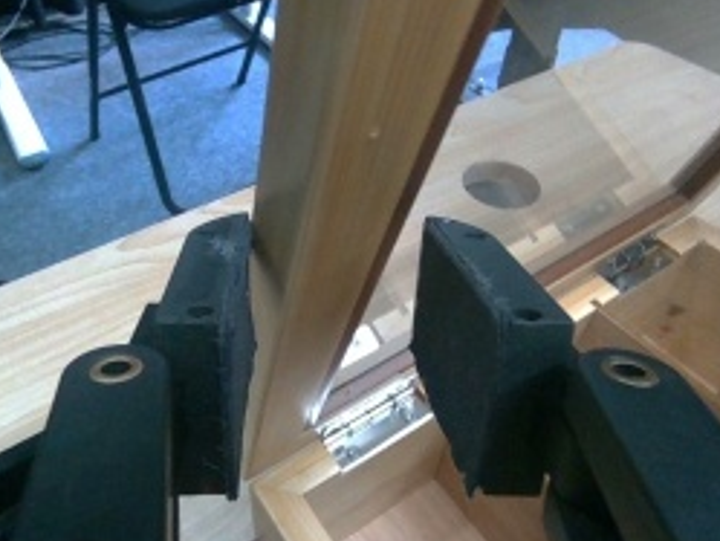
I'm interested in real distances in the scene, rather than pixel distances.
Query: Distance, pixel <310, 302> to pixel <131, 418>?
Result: 4.9 cm
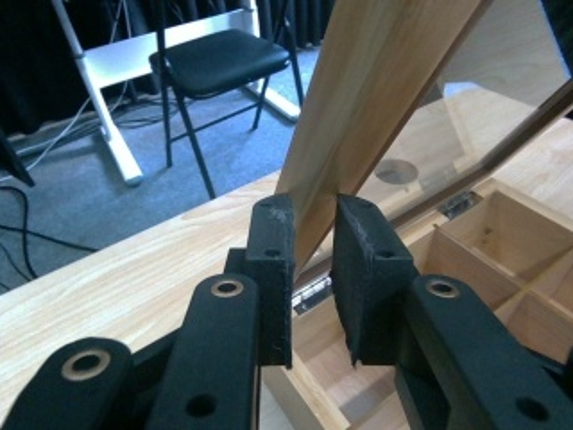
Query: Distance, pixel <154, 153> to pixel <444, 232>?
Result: 152.6 cm
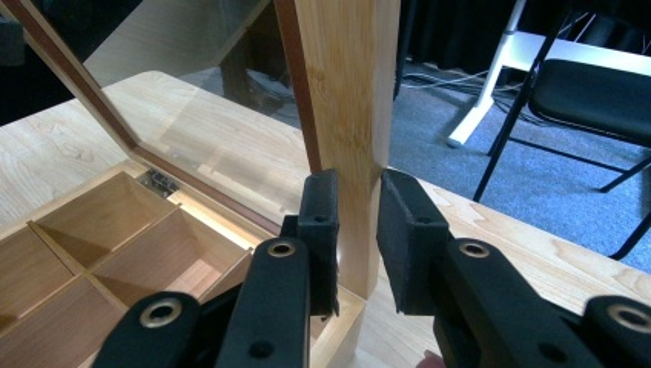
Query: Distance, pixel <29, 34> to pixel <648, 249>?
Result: 151.8 cm
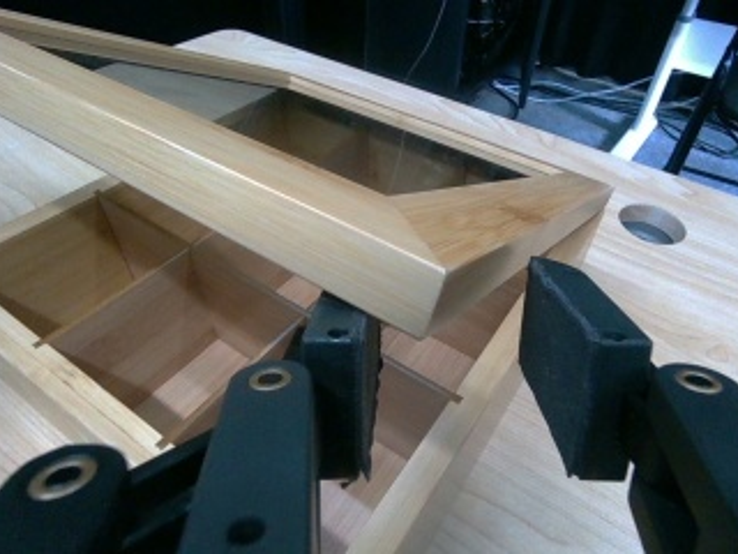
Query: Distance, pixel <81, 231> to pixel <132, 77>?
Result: 8.5 cm
